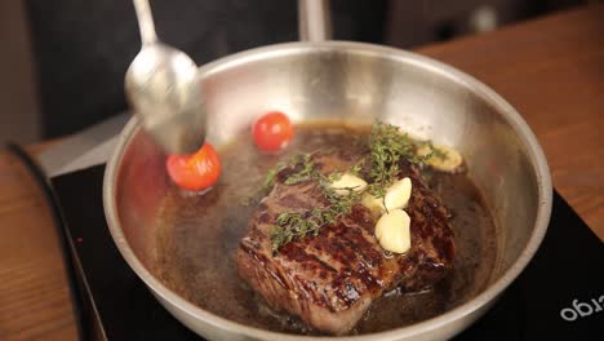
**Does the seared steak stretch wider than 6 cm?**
Yes.

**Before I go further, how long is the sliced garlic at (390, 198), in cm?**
2.6 cm.

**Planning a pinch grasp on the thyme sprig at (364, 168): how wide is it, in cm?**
3.9 cm.

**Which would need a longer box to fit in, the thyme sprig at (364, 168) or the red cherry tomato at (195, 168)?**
The thyme sprig.

